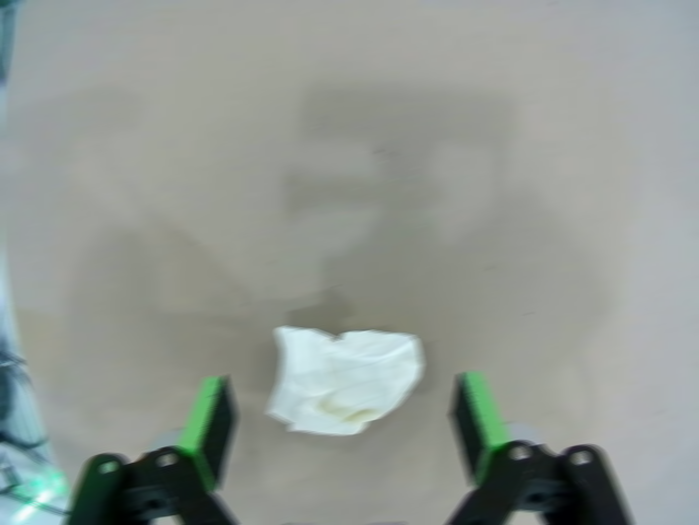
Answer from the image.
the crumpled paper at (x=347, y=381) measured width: 4.8 centimetres
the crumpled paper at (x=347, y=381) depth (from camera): 13.2 centimetres
